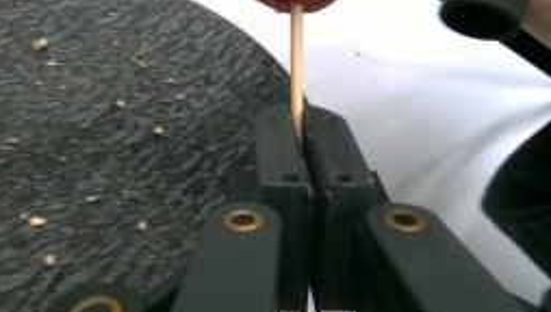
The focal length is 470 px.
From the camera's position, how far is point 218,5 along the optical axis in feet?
1.019

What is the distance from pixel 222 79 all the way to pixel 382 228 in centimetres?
17.8

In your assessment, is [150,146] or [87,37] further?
[87,37]

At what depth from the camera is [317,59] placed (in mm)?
312

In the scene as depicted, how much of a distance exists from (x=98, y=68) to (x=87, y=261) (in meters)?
0.099

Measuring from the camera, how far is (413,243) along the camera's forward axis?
0.068 m

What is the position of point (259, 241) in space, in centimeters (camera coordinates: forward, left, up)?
(6.8, 0.2, -1.2)

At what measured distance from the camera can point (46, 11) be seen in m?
0.218

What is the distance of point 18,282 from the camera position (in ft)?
0.454

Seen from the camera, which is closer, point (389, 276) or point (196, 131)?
point (389, 276)

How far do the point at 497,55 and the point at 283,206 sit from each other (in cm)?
41.0

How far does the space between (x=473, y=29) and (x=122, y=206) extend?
13.5 centimetres

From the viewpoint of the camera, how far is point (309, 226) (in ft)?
0.275

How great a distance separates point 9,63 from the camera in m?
0.193

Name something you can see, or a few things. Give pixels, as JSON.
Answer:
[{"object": "stick", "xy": [298, 55]}]

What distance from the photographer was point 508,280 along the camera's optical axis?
0.790 ft

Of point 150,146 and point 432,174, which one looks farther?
point 432,174

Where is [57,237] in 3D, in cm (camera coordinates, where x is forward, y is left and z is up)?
(15.5, 7.3, -2.7)
